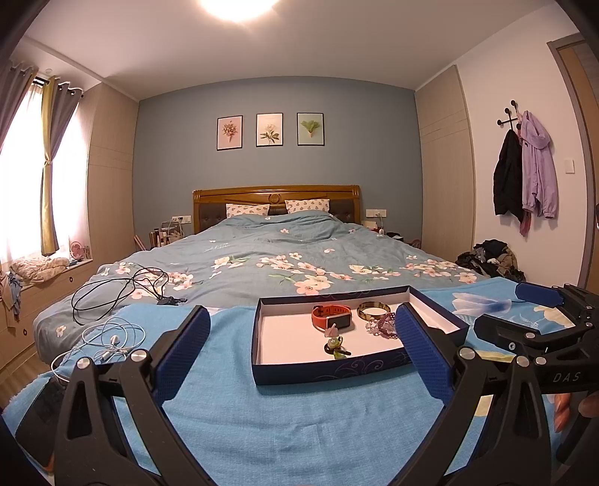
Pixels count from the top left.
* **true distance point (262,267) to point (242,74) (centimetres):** 245.8
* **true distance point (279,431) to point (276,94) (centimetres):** 278.7
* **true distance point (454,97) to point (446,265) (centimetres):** 190.7
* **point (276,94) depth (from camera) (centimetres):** 223.2
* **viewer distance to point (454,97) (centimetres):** 160.1
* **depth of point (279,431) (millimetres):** 155
